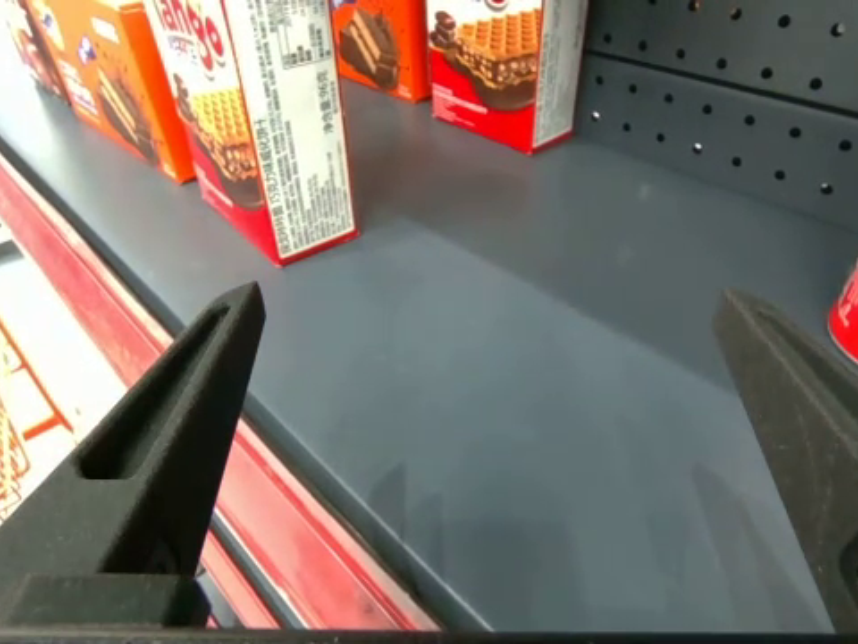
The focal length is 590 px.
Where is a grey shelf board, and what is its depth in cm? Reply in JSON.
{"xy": [496, 401], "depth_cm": 24.7}
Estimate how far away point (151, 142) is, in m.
0.381
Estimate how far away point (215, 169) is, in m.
0.319
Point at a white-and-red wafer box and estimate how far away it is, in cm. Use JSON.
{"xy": [503, 42], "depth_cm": 39.2}
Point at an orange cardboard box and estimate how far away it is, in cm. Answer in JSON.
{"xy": [376, 25], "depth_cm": 46.9}
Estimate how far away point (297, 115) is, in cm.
27.4
